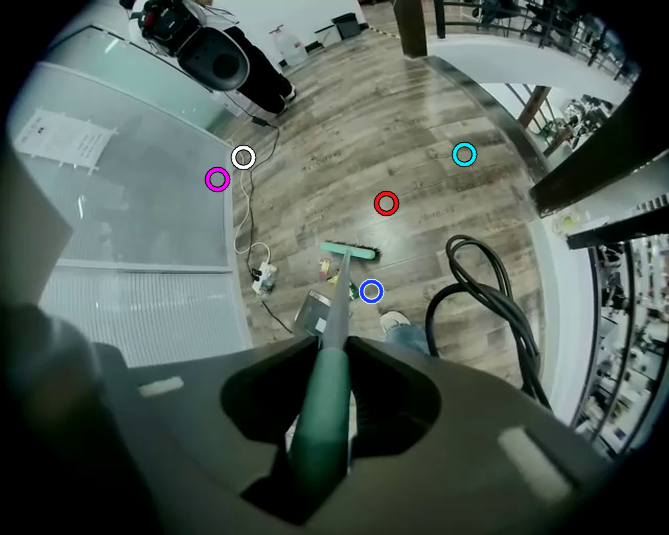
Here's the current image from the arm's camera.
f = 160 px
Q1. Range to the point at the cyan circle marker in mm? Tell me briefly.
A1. Roughly 566 mm from the viewpoint.

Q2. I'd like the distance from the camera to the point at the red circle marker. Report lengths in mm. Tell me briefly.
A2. About 723 mm from the camera.

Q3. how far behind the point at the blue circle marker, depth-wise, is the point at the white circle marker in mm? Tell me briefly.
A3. by 510 mm

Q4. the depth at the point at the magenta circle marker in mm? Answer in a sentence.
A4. It's about 1149 mm away.

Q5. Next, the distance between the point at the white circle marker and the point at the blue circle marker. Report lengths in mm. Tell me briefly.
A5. ~1651 mm

